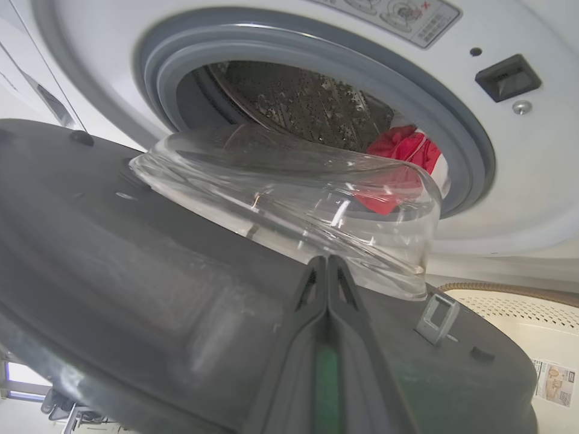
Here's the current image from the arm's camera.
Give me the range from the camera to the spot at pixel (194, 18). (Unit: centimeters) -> 18.9 cm
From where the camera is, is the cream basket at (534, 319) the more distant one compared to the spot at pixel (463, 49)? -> yes
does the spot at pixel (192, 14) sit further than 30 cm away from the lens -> no
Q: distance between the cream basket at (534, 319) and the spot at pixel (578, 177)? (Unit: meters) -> 0.338 m
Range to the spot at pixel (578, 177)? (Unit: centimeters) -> 17.8 cm
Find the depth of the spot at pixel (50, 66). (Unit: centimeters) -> 31.4 cm
